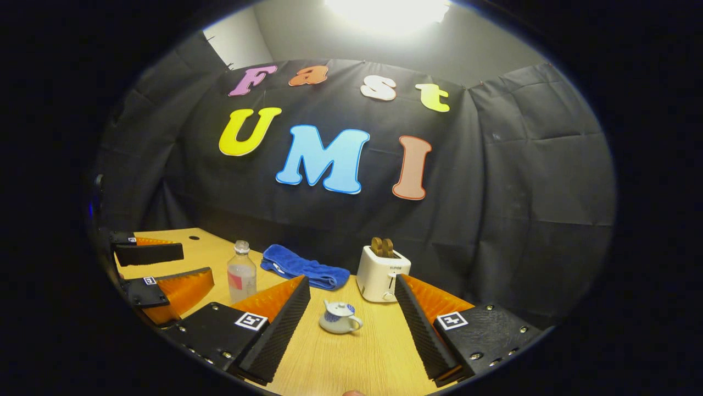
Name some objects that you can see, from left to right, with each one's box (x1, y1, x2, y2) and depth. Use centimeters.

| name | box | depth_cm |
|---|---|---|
| yellow letter U | [219, 107, 282, 156] | 62.6 |
| clear plastic bottle | [227, 240, 256, 304] | 26.0 |
| blue towel | [261, 244, 350, 290] | 60.8 |
| blue letter M | [276, 125, 370, 194] | 68.2 |
| orange letter a | [289, 65, 328, 86] | 70.4 |
| white blue teapot | [319, 300, 363, 334] | 29.9 |
| white toaster | [356, 246, 411, 302] | 46.0 |
| brown letter I | [392, 136, 432, 200] | 70.6 |

